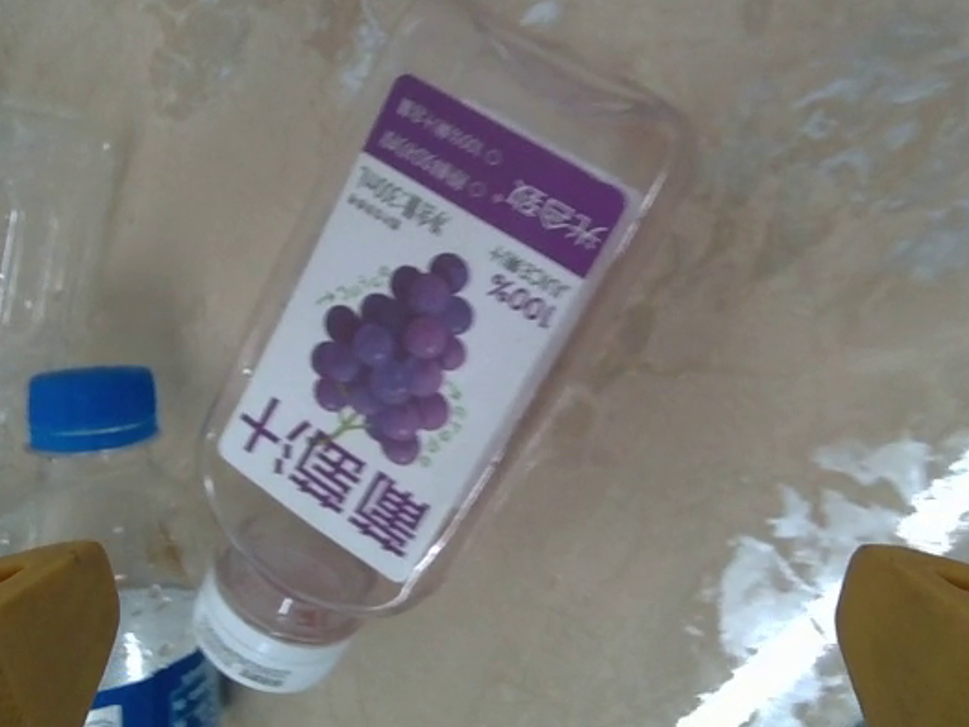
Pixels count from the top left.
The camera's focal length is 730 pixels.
If someone viewed this photo upside down, would the blue-capped bottle at <102, 491> look lower than the purple label at <539, 198> to them?
no
Seen from the wrist camera, if a straight sideways move brings the gripper against the blue cap at <95, 407>, which side of the blue cap at <95, 407>, left or right, stays untouched?
left
If you stuck a marker halfway between the blue-capped bottle at <102, 491> and the grape-label bottle at <502, 180>, which side of the marker would the blue-capped bottle at <102, 491> be on, left or right?
left
Which word, left or right, makes 'the blue-capped bottle at <102, 491> is not to the ___ of the gripper' false from the camera's view?
left
Suppose a hand presses on the camera-view right side of the blue label at <161, 718> and shoves it sideways; will the blue label at <161, 718> go toward the gripper or away from the gripper?
away from the gripper
The gripper is over the blue cap at <95, 407> and must go to the grape-label bottle at <502, 180>. Which way across the image should it move, right or left?
right
